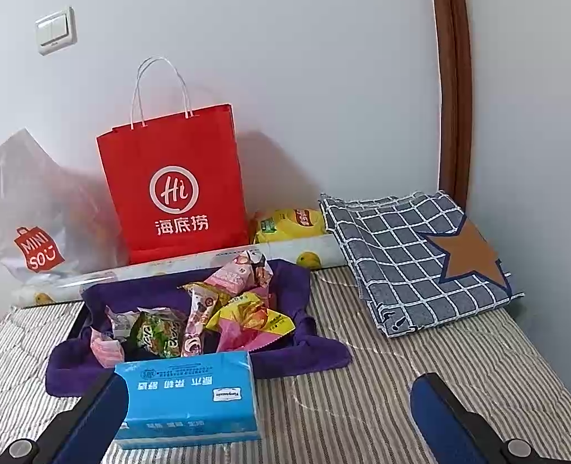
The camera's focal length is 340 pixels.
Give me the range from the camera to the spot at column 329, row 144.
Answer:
Approximately 68.9 cm.
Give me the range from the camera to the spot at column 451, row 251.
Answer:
Approximately 53.4 cm.
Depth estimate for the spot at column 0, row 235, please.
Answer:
Approximately 48.3 cm.
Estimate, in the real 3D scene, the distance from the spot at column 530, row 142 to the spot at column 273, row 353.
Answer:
Approximately 53.7 cm.
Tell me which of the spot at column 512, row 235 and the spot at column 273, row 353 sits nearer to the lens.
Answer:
The spot at column 273, row 353.
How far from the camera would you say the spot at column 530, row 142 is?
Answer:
Approximately 46.7 cm.
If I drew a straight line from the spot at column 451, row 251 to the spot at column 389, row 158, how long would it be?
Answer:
Approximately 26.9 cm.
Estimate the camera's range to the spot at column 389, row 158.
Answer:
Approximately 71.8 cm.
